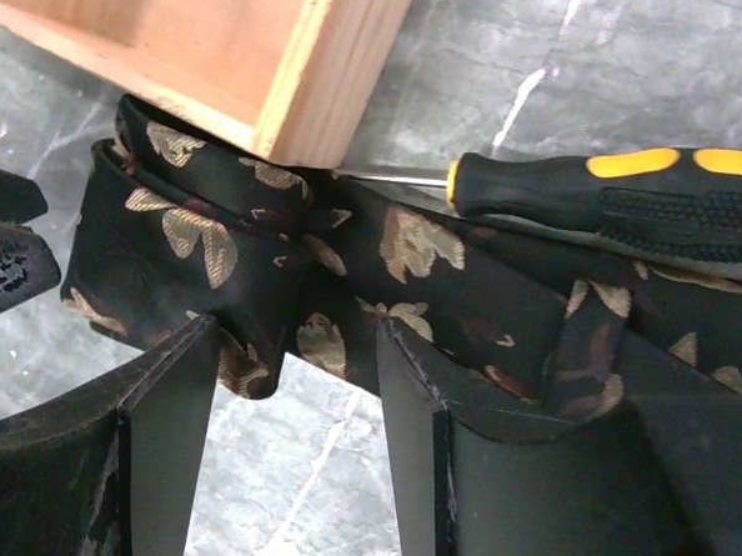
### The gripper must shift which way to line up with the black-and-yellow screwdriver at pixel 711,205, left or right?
right

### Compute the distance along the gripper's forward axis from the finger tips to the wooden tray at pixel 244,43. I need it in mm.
~90 mm

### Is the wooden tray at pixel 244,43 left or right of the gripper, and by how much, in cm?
1.9 cm to the left

